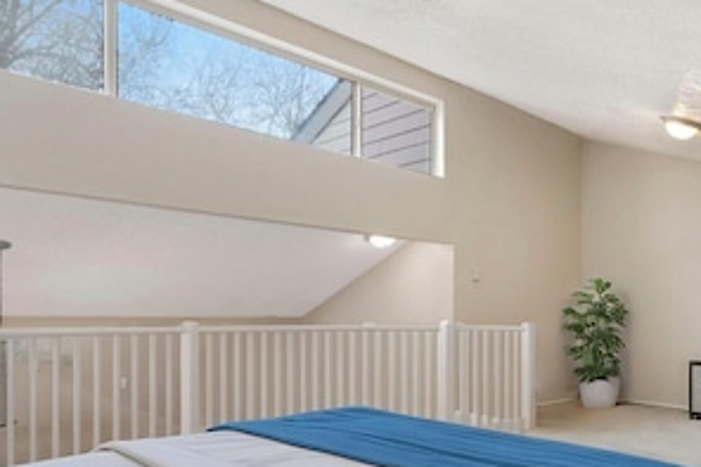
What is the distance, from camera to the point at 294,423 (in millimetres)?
2686

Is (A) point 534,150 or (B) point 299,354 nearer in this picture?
(B) point 299,354

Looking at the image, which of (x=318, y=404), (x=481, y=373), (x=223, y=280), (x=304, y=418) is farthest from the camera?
(x=223, y=280)

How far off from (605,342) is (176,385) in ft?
13.9

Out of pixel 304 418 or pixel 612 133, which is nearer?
pixel 304 418

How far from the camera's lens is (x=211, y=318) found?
276 inches

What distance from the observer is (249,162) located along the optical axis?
5.08 meters

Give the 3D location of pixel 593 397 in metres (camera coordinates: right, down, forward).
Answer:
(2.55, 1.72, 6.53)

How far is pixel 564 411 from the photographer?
21.0 ft

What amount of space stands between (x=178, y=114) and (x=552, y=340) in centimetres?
428

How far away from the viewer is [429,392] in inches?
202

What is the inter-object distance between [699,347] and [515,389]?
220cm

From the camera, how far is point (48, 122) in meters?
4.42

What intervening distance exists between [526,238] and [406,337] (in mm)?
2326

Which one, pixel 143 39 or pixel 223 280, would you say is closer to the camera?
pixel 143 39

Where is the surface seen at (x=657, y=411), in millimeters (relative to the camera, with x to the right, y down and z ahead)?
(3105, 1804, 6146)

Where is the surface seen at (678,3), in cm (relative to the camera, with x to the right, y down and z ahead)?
(133, -93, 259)

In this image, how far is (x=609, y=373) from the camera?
6542 millimetres

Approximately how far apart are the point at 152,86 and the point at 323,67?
1334 millimetres

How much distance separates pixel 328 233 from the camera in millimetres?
6179

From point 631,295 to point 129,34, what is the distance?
5189 mm

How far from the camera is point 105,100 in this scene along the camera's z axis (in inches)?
181

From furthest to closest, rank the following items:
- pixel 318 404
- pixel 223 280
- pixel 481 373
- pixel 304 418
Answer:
1. pixel 223 280
2. pixel 481 373
3. pixel 318 404
4. pixel 304 418
